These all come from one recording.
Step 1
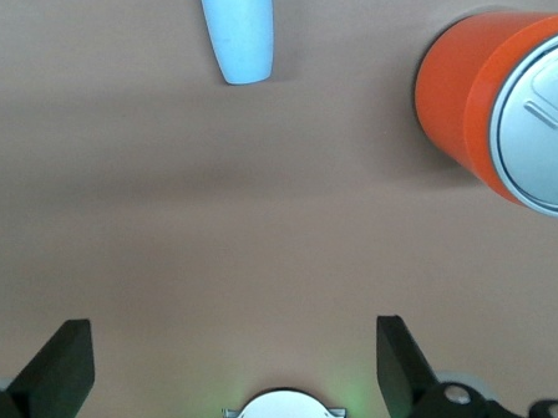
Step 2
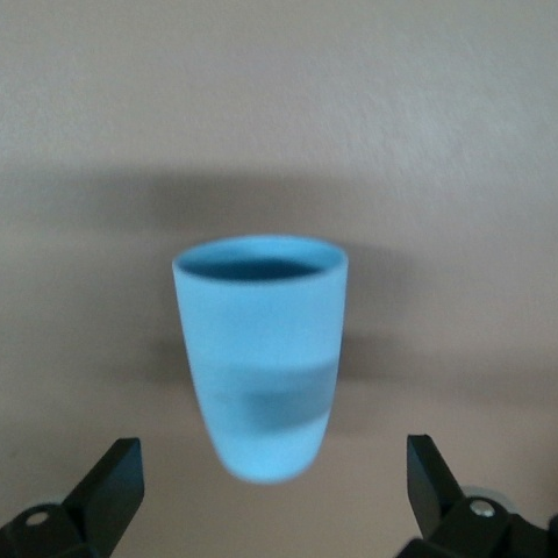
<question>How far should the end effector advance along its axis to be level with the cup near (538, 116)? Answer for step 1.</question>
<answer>That'd be 0.232 m.</answer>
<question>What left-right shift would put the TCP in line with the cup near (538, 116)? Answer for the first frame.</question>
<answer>Roughly 0.234 m right.</answer>
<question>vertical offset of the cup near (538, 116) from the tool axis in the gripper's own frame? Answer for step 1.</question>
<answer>Shift 0.059 m up to line up.</answer>
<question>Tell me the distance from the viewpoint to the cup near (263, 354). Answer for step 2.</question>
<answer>I'd say 0.187 m.</answer>
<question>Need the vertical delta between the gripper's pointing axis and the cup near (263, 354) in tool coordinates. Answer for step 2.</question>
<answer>Moving 0.026 m up aligns it.</answer>
